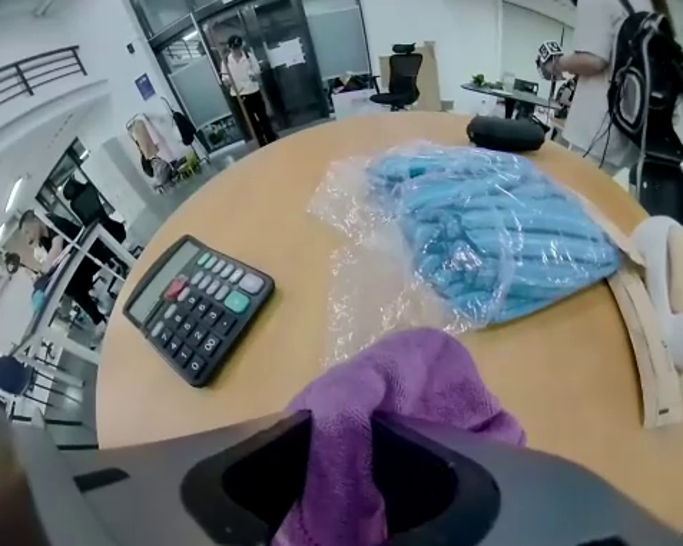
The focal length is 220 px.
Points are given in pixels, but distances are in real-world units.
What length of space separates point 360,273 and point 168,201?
427.4 centimetres

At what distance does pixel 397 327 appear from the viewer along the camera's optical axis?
0.496 ft

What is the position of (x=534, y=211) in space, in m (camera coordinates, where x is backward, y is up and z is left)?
(-0.139, 0.055, -0.153)

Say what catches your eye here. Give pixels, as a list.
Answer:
- crumpled purple cloth [384, 397]

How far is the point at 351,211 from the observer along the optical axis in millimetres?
243

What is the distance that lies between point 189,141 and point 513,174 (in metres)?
4.626

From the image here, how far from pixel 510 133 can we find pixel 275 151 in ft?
1.620

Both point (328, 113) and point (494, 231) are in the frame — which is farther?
point (328, 113)

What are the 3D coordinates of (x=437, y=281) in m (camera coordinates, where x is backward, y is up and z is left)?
(-0.155, -0.005, -0.072)

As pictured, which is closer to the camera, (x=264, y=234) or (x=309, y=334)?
(x=309, y=334)

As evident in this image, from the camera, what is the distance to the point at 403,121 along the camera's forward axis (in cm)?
49.3

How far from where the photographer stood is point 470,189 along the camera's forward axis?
168mm

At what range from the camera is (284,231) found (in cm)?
25.7

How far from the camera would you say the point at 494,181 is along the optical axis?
0.567 ft

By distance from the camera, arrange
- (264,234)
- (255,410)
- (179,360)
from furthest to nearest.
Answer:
(264,234)
(179,360)
(255,410)

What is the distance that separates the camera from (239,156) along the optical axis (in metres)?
3.308

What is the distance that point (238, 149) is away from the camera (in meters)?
3.650

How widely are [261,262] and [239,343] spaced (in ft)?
0.305
